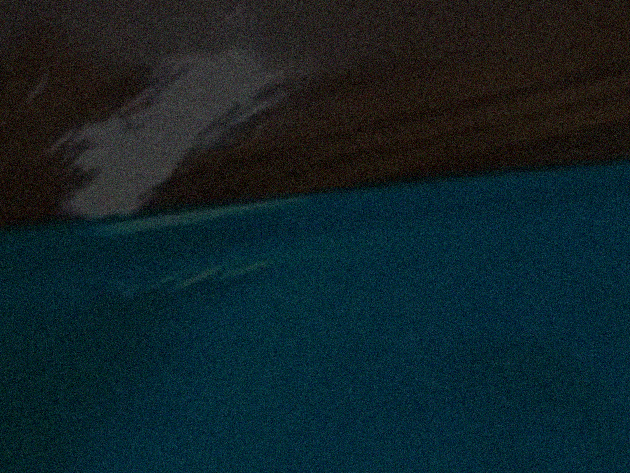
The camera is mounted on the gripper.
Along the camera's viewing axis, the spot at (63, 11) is 286mm out.
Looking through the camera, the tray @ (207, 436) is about 309mm away.
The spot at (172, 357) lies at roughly 303mm from the camera.
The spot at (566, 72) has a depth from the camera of 346mm.
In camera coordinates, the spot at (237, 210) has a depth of 299mm.
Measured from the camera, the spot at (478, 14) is 332mm away.
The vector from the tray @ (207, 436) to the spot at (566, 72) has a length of 196mm.
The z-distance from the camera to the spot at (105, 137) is 293mm.
